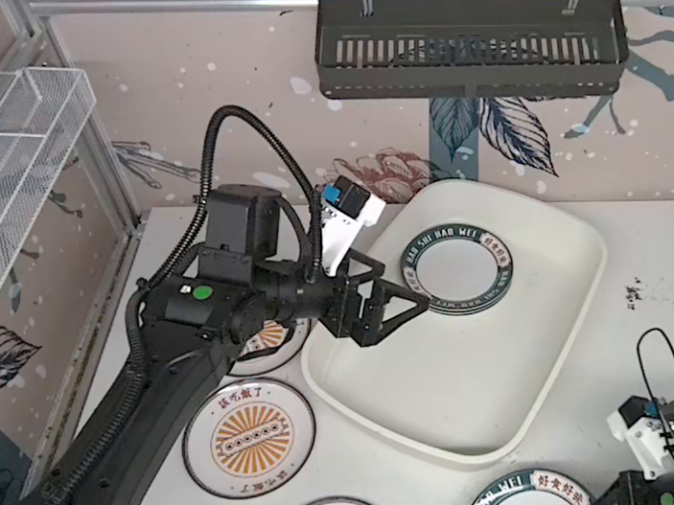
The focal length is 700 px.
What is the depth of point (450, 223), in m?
1.181
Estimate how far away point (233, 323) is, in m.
0.570
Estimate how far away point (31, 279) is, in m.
0.995
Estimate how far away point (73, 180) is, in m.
1.137
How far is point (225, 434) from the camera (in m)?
0.962
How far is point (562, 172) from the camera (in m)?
1.227
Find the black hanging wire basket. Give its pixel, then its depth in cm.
(406, 52), 106.9 cm
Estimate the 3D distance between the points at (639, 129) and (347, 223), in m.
0.674
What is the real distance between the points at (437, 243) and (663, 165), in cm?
42.2
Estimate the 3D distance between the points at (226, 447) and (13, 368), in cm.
31.6
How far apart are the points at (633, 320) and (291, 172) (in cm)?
64.2
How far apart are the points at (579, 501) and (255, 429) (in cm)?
44.6
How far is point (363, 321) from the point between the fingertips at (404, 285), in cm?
10.0
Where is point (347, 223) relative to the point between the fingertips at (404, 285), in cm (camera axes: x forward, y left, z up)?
-7.9, 5.3, 6.1
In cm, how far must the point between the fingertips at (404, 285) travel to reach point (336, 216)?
12.9
